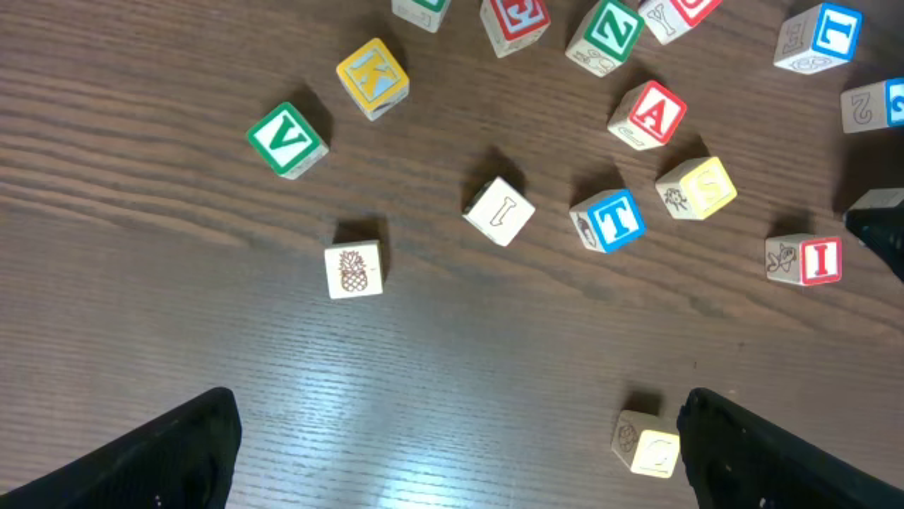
Suppose the yellow-topped cube at (372, 72) is pushed on its right side, camera view. Does it slide toward the yellow block at (708, 185)? Format: JSON
Answer:
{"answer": "no"}
Would moving the gripper leftward in the image take it from the yellow block at (708, 185) toward the yellow-topped cube at (372, 72)? Format: JSON
Answer:
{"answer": "yes"}
If the image gets a direction arrow showing which way the pineapple block at (353, 259) must move to reach the gripper, does it point left or right? Format: JSON
Answer:
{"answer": "right"}
